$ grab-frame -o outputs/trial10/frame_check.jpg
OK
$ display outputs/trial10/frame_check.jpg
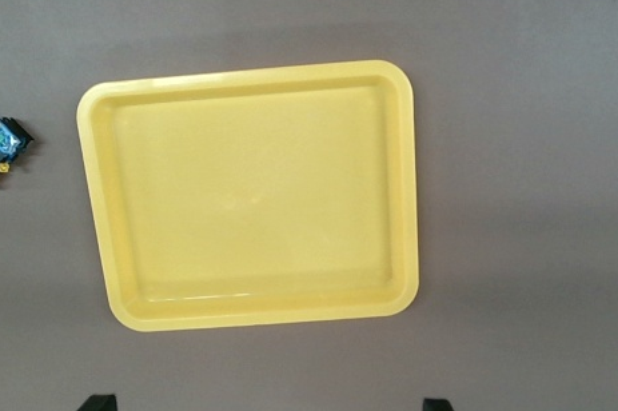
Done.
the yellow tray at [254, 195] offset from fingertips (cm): left 4.5 / up 4.3 / forward 39.8
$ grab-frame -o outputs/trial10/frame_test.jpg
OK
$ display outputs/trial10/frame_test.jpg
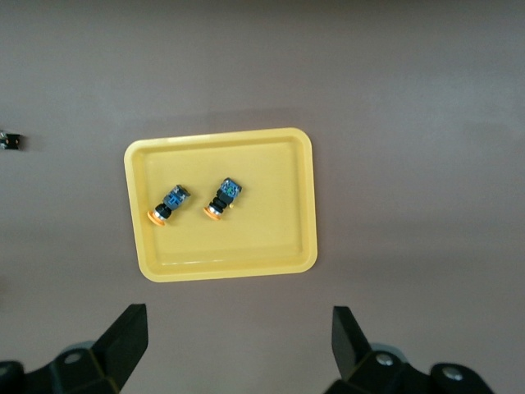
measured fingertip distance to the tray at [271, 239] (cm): 44.8
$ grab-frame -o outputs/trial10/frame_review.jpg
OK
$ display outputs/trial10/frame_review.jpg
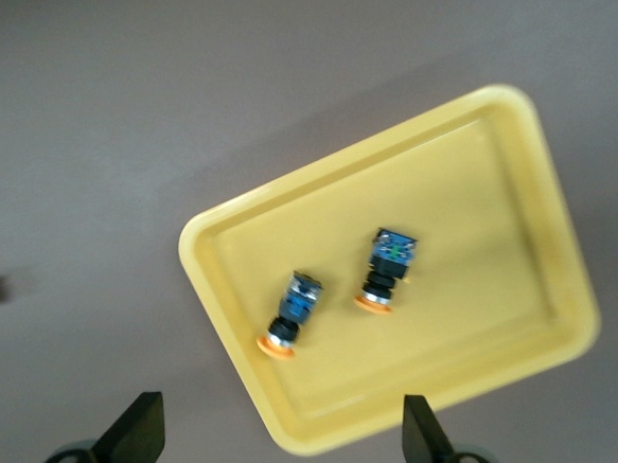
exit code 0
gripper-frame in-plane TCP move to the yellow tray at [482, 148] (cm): right 16.6 / up 13.3
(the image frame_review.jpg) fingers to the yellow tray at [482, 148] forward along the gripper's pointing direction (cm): 22.6
